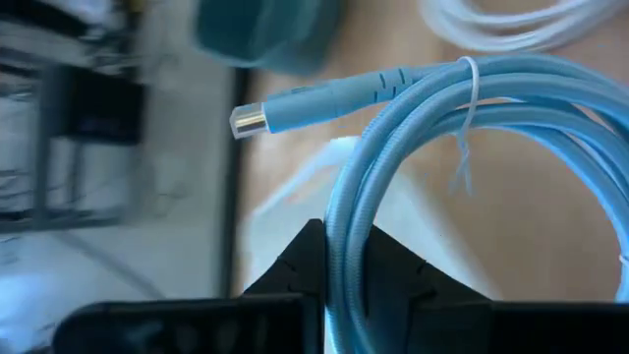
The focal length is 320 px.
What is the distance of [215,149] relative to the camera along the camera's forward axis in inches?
71.65

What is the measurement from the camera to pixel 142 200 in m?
2.33

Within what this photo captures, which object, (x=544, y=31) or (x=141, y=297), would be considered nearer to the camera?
(x=544, y=31)

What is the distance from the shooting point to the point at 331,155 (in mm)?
322

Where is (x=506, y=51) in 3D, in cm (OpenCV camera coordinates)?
(13.7, -9.3, 22.8)

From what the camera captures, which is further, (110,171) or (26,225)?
(110,171)

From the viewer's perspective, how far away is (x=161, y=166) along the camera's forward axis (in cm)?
218.0

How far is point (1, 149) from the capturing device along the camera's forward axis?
2.42 m

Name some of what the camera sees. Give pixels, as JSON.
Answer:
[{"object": "blue USB cable", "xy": [482, 90]}]

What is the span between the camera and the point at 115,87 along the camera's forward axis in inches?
87.28

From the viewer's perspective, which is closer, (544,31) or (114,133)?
(544,31)

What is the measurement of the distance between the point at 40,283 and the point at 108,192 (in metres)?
1.97

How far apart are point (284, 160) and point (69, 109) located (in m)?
2.32

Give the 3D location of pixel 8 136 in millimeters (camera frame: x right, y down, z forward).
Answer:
(-2395, -342, 2446)

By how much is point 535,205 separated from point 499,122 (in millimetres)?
152

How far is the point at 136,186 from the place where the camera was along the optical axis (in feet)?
7.86

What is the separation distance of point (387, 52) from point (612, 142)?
8.48 inches

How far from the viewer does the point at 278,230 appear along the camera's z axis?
0.36 m
